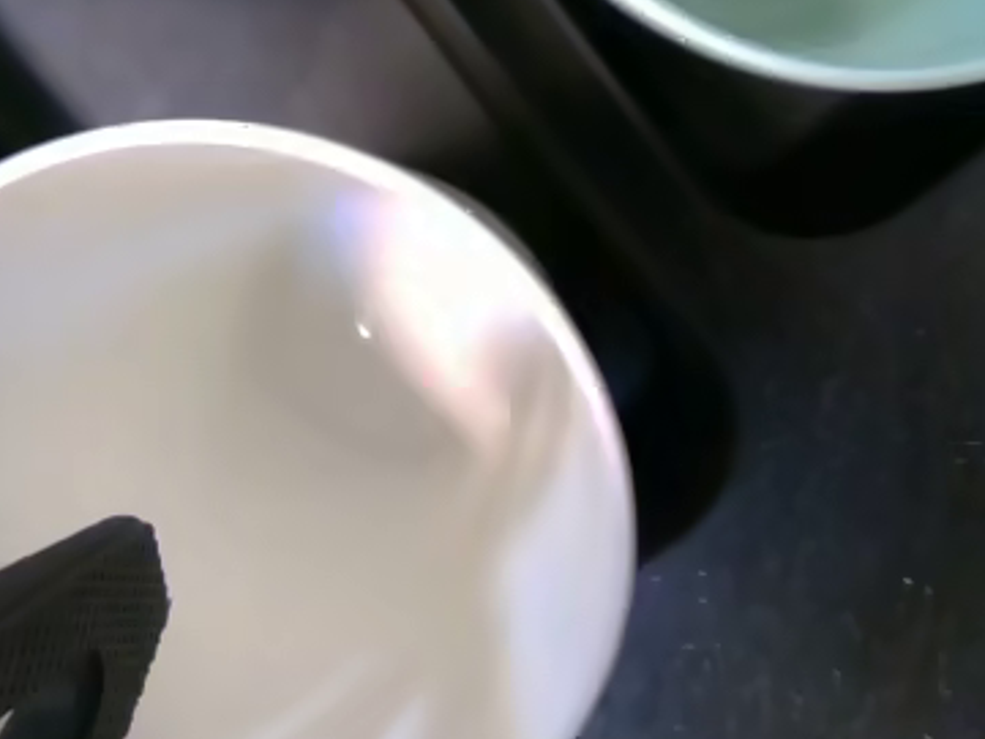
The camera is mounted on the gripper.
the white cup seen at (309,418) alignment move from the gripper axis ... Left by 5.1 cm, then down by 2.3 cm
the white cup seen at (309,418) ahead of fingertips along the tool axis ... 5.3 cm
